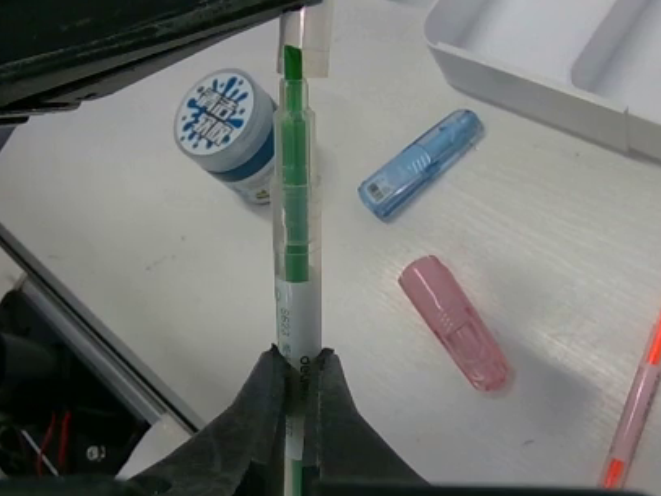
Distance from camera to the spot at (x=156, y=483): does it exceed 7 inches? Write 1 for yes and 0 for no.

0

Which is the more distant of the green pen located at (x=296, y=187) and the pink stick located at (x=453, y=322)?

The pink stick is more distant.

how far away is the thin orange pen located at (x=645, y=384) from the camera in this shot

About 12 inches.

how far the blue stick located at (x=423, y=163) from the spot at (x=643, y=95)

Close to 5 inches.

